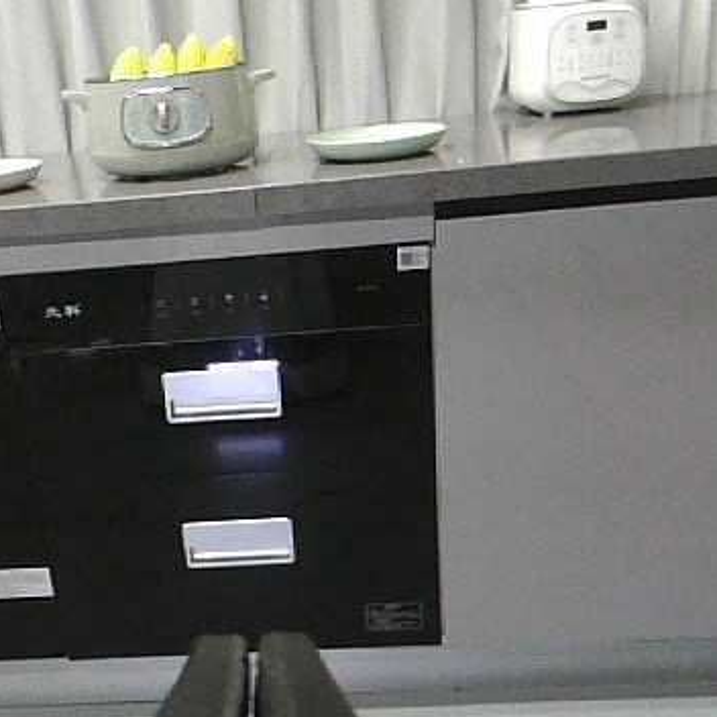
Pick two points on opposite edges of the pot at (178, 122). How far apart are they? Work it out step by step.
True span ~ 23.4 cm
Endpoints: (88, 132), (256, 115)
Apparent span = sqrt((256 - 88)**2 + (132 - 115)**2) = 169 px
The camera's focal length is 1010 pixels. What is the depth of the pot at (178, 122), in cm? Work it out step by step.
Depth = focal length * true span / apparent span = 1010 * 23.4 / 169 = 139.8 cm
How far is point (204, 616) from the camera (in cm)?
155.6
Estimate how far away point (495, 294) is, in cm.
131.5
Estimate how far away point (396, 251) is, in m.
1.302
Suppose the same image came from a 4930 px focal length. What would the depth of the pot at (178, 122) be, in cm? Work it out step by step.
Depth = focal length * true span / apparent span = 4930 * 23.4 / 169 = 682.6 cm
